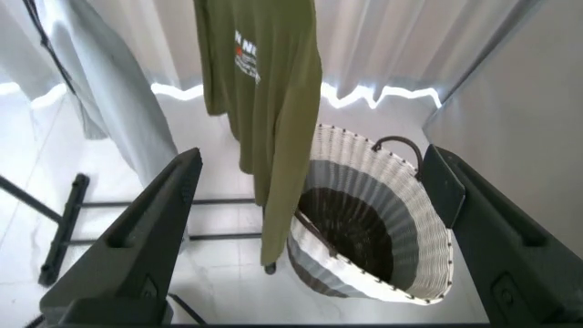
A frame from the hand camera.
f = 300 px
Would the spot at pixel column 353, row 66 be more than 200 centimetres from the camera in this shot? no
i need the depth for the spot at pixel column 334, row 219 111.4 centimetres
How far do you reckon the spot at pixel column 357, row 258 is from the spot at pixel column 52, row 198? 116.3 centimetres
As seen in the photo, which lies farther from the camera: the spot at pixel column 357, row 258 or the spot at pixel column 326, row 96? the spot at pixel column 326, row 96
